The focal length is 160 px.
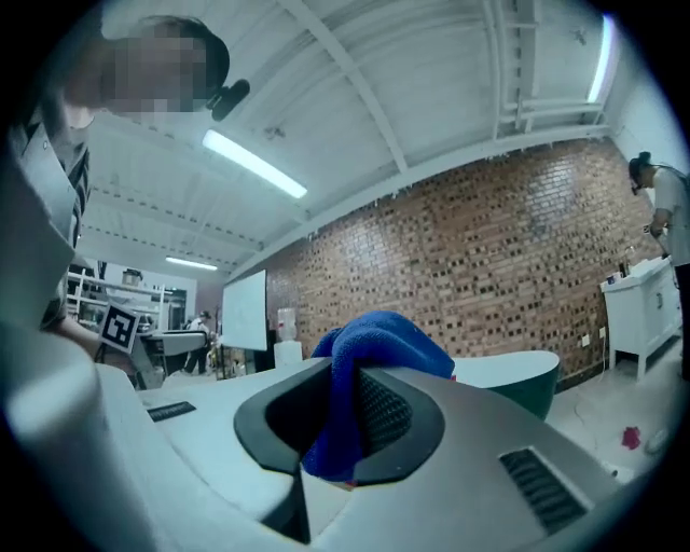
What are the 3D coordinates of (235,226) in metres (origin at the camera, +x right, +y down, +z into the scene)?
(-3.003, -1.461, 3.952)

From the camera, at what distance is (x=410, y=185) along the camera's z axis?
2.433 metres

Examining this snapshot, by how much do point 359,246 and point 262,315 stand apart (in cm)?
193.6

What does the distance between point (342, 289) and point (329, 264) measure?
592 millimetres

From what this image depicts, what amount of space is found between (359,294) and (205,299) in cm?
681.0

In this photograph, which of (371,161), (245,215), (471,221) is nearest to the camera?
(471,221)

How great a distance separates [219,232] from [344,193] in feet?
12.050

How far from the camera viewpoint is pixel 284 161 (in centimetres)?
236.2

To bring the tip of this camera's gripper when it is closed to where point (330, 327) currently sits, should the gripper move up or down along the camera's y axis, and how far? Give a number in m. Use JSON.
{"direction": "down", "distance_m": 0.803}

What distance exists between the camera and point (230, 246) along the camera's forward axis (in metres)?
4.760

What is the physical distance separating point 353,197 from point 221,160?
2.550 metres

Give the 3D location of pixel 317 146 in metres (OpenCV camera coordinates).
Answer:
(-0.418, -2.169, 2.201)

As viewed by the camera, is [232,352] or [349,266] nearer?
[349,266]

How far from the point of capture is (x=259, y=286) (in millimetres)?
2441

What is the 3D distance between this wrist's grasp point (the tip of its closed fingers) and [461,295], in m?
2.262

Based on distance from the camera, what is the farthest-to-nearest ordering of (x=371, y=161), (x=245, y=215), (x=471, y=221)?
(x=245, y=215) > (x=371, y=161) > (x=471, y=221)

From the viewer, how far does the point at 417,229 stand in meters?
2.259

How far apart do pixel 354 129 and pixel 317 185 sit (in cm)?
131.6

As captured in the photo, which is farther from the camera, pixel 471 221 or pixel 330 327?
pixel 330 327

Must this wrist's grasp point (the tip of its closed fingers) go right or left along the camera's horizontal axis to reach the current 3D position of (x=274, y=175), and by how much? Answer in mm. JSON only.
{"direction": "left", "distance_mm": 975}

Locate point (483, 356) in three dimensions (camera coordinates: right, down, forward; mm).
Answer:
(1695, 933, 1496)

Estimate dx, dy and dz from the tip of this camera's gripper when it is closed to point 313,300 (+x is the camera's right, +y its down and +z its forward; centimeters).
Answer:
(-58.7, 36.5, 306.5)

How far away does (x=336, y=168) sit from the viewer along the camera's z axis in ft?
8.840

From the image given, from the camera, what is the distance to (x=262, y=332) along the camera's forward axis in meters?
2.201

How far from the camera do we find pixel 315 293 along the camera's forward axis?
124.79 inches

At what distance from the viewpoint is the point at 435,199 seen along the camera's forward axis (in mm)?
2167
